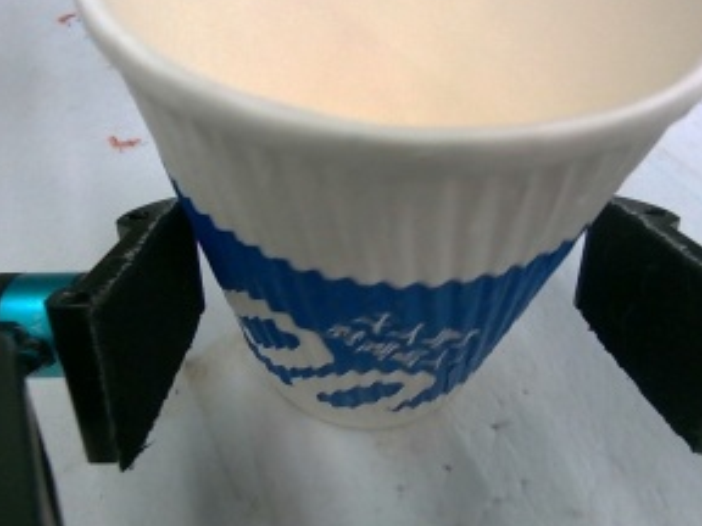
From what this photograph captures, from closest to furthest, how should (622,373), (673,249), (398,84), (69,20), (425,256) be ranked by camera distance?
(425,256), (673,249), (398,84), (622,373), (69,20)

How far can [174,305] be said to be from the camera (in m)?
0.087

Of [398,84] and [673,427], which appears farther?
[398,84]

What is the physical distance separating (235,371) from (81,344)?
0.062m

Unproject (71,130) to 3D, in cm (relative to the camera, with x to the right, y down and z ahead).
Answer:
(-9.7, -4.6, 18.3)

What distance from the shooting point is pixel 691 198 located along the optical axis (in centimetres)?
16.5

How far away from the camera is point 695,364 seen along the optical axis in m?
0.076

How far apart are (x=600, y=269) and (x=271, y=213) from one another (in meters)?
0.071

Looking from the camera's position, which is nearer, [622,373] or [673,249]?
[673,249]

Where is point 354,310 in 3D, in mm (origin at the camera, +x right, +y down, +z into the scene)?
(0, 6, 62)

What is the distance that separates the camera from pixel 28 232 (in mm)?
154

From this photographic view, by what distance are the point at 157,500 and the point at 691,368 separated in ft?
0.330

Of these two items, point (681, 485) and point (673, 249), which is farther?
point (681, 485)

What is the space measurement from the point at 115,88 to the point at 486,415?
0.175 meters

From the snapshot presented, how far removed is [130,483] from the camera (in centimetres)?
11.1

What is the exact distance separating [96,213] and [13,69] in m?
0.097

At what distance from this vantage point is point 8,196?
163mm

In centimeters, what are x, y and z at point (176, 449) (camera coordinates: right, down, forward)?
(-3.8, 4.1, 11.5)

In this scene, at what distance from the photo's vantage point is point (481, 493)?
0.363ft

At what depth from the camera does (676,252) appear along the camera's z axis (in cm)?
7.9

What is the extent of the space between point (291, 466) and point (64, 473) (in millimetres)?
48

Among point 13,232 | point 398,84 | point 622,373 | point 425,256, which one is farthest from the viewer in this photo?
point 13,232

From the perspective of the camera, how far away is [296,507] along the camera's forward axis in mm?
108
